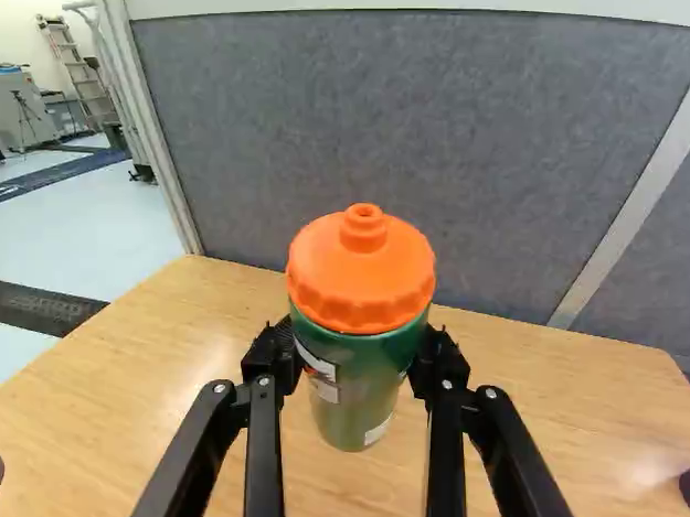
Is the camera more than 200 millimeters away from the grey partition @ column 433, row 139?
[a] Yes [b] No

a

how far away is the point at column 211, row 362 from the camera in this shot
[a] 178 millimeters [b] 679 millimeters [c] 434 millimeters [d] 278 millimeters

c

Is the point at column 148, row 200 nearer to the camera than the point at column 67, row 94, or the other way round?
[a] the point at column 67, row 94 [b] the point at column 148, row 200

b

